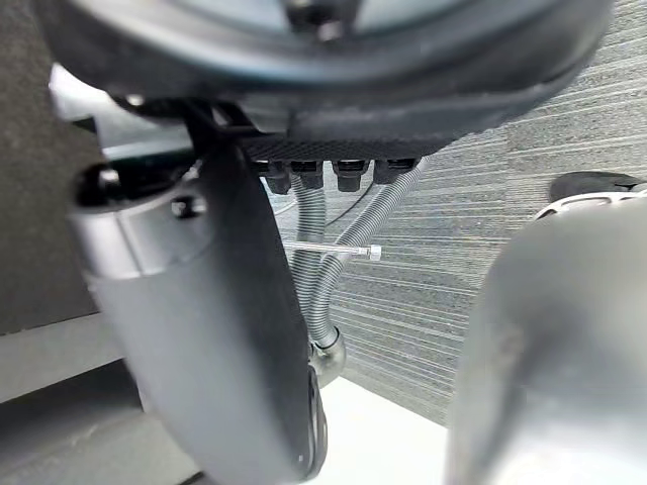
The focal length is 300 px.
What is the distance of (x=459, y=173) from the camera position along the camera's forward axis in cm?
62.4

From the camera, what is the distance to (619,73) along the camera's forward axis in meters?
0.438

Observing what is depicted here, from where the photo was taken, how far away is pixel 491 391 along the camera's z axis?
0.113m

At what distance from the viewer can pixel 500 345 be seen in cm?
12.1

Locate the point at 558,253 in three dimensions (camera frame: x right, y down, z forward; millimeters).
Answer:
(105, 2, 140)

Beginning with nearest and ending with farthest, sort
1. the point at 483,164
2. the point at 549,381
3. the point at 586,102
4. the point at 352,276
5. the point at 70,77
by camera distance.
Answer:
the point at 70,77 < the point at 549,381 < the point at 586,102 < the point at 483,164 < the point at 352,276

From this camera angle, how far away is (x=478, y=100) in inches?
2.12

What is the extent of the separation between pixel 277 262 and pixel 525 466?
0.098 meters

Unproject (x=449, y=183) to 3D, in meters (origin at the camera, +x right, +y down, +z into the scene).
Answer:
(0.253, -0.135, 0.641)

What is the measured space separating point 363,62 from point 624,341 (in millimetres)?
126

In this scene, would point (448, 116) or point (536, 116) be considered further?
point (536, 116)

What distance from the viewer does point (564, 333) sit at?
0.359ft

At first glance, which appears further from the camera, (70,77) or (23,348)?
(23,348)

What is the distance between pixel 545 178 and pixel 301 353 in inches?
23.87

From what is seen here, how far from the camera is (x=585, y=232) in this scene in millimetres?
145

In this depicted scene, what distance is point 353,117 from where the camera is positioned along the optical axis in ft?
0.178

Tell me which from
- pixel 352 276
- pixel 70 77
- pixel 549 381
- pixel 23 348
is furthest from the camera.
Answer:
pixel 352 276

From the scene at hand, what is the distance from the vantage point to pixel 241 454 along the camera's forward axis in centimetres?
7.1

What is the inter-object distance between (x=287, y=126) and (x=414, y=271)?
71.4cm

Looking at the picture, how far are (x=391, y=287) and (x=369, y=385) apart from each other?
0.324 meters

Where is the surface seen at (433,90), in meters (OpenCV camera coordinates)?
(0.017, -0.025, 0.048)

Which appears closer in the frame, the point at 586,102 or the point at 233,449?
the point at 233,449

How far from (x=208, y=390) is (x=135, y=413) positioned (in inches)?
5.55
